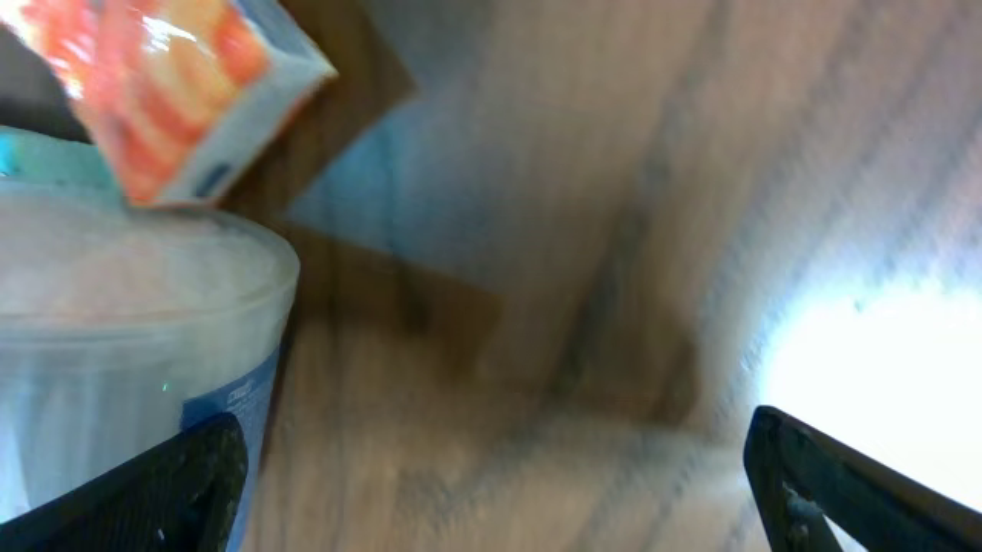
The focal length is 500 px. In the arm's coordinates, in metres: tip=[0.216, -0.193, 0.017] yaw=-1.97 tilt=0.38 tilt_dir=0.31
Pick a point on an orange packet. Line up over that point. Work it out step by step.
Orange packet: pixel (169, 92)
Spot straight below the gripper: (517, 396)
Gap right in the image ≈ -0.070 m
Gap up in the image ≈ 0.070 m
Image right, in the arm's axes = (cos(yaw), sin(yaw)) = (cos(-1.97), sin(-1.97)) = (-0.389, -0.921)
Image up, in the arm's axes = (-sin(yaw), cos(yaw)) = (0.921, -0.389)
Move = gap right · image right + gap up · image up = -0.070 · (-0.389, -0.921) + 0.070 · (0.921, -0.389) = (0.092, 0.037) m
Target = tip + move = (0.216, -0.193) + (0.092, 0.037) = (0.308, -0.156) m
Length of the move = √(0.092² + 0.037²) = 0.099 m
Lined up to begin with (within 0.02 m)? 0.099 ≥ 0.02, so no
